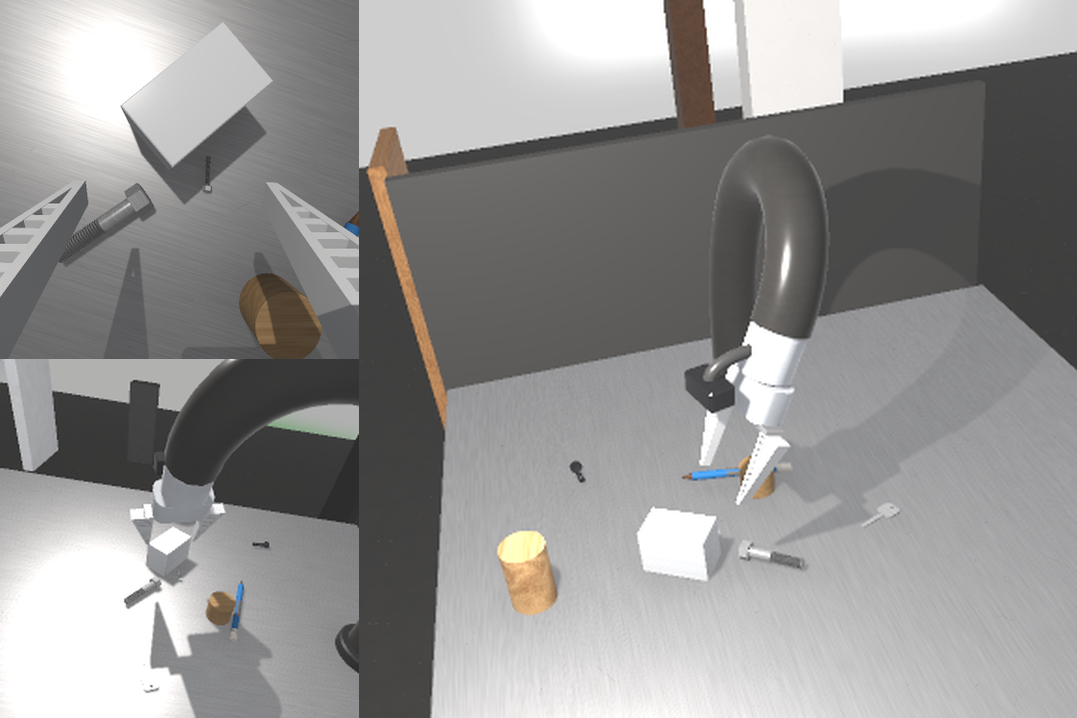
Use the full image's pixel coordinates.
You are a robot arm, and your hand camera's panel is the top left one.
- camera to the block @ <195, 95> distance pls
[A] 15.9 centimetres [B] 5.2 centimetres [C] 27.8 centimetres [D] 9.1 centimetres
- [A] 15.9 centimetres
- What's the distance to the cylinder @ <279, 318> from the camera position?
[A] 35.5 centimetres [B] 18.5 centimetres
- [B] 18.5 centimetres
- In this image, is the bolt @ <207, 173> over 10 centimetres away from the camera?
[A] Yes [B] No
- [A] Yes
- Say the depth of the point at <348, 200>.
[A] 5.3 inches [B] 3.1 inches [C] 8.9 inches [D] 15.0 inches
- [C] 8.9 inches
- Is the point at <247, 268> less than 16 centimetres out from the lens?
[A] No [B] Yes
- [A] No
